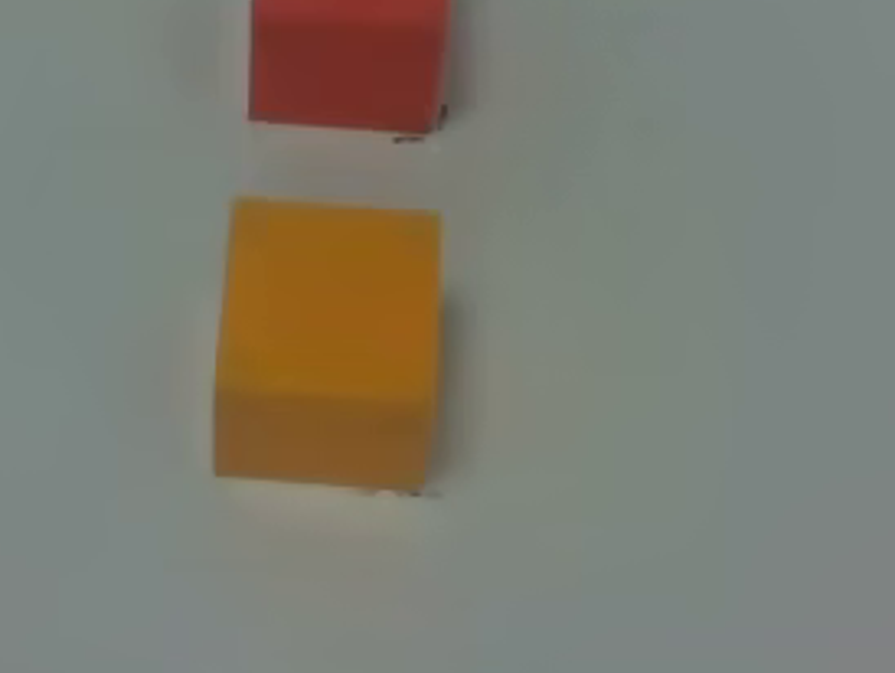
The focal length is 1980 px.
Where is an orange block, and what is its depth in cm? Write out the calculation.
Pixel: (328, 344)
Endpoints: (319, 481), (340, 208)
Apparent span = sqrt((340 - 319)**2 + (481 - 208)**2) = 274 px
Physical span ~ 5.4 cm
Distance from the camera = focal length * physical span / apparent span = 1980 * 5.4 / 274 = 39.0 cm
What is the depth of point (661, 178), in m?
0.44
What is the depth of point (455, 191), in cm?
43.3
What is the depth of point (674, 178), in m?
0.44
